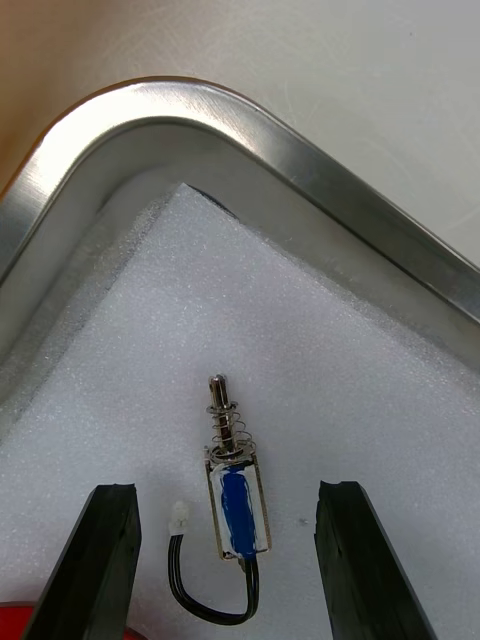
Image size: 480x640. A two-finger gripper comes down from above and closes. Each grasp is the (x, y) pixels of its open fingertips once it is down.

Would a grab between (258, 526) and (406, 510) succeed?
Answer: No

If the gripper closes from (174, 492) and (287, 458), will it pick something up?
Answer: Yes

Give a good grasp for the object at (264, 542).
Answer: [[172, 481], [291, 458]]

